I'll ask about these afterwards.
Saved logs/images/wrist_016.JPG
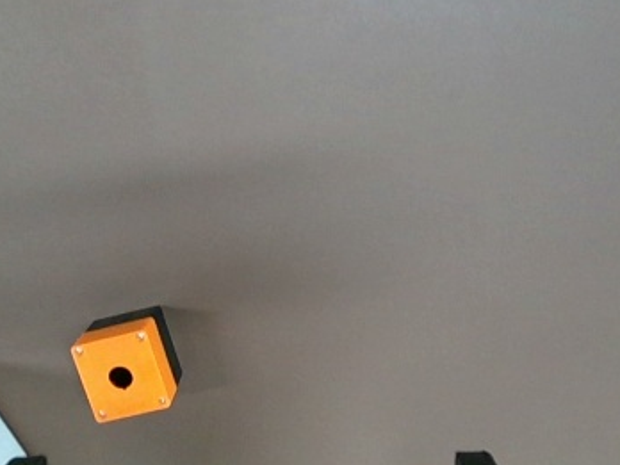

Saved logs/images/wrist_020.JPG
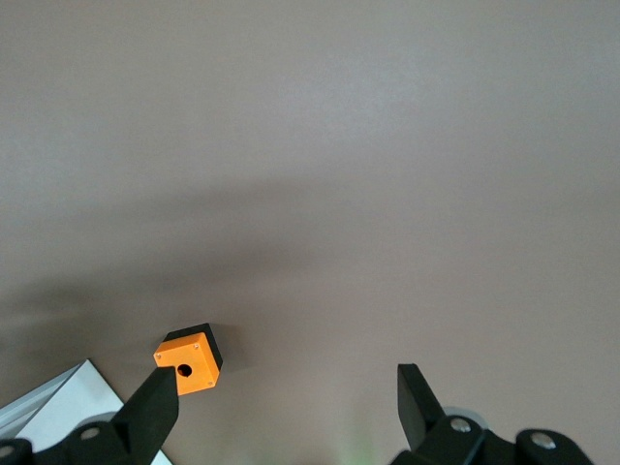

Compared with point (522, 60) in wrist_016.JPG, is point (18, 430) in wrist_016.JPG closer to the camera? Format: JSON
{"result": false}
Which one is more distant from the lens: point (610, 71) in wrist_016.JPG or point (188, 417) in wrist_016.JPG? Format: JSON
{"result": "point (188, 417) in wrist_016.JPG"}
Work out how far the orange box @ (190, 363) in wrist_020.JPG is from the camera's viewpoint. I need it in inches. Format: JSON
{"result_in": 21.8}
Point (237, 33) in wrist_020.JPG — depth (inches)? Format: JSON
{"result_in": 19.8}
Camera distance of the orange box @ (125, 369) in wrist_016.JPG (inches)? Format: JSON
{"result_in": 24.9}
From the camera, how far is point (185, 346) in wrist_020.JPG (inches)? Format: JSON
{"result_in": 21.6}
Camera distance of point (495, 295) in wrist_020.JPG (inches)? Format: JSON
{"result_in": 24.0}
